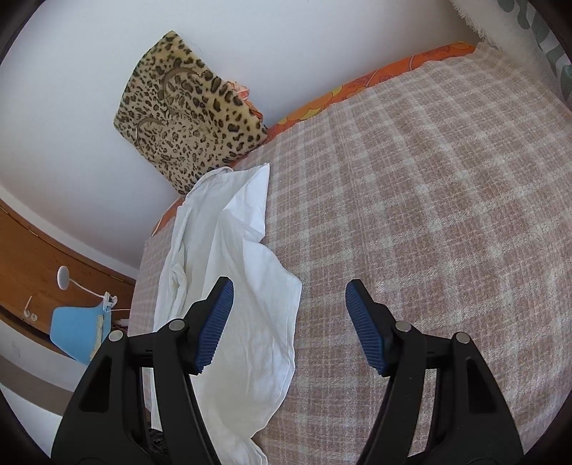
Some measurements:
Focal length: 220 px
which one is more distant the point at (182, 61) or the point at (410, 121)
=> the point at (182, 61)
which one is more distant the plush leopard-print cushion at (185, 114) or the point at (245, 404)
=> the plush leopard-print cushion at (185, 114)
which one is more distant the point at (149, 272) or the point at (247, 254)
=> the point at (149, 272)
